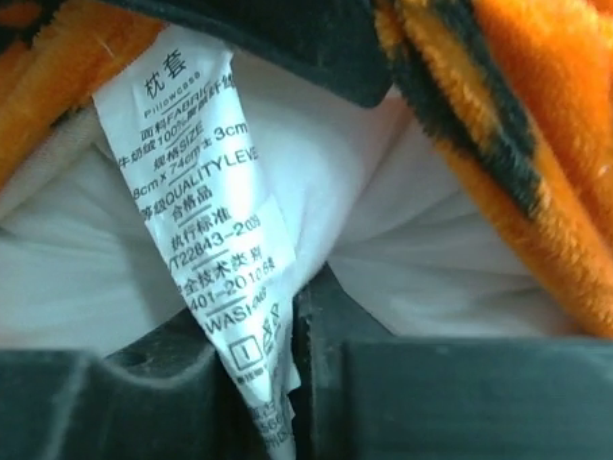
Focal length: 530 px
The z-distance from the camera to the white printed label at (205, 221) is 3.6 inches.
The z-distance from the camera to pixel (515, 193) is 3.1 inches.
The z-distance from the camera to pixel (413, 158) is 4.2 inches.
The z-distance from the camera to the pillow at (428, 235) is 4.4 inches.
